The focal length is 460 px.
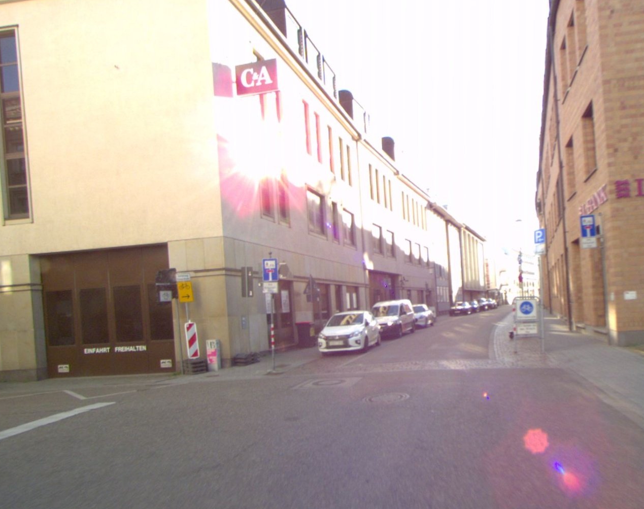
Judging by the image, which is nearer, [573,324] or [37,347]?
[37,347]

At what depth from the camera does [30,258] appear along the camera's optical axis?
17060 millimetres

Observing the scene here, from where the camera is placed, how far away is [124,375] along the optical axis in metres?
16.1

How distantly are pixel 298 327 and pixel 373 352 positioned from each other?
3862 mm

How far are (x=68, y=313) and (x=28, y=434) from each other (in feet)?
30.3

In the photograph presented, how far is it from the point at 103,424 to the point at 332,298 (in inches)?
604

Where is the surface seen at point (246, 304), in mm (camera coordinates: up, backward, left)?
(-1668, -15699, 2273)

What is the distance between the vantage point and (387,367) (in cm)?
1209

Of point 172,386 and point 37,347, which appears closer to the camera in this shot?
point 172,386

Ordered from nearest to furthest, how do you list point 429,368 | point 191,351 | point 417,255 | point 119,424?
point 119,424
point 429,368
point 191,351
point 417,255

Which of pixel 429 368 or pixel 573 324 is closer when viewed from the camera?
pixel 429 368

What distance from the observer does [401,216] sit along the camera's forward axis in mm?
37843

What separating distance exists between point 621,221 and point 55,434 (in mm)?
13278

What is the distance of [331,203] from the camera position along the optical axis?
79.3 ft

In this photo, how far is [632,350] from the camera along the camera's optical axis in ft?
35.7

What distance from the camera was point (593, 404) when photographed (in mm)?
6525

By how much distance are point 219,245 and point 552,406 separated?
430 inches

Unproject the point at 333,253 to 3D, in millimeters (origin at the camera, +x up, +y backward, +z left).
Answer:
(4, -23811, -807)

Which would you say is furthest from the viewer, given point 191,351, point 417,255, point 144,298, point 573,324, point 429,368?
point 417,255

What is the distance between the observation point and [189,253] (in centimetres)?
1519

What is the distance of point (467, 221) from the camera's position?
68.9 m

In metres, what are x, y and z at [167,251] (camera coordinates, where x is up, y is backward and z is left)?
(0.00, -15.39, 4.48)

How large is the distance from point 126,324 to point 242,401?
870cm
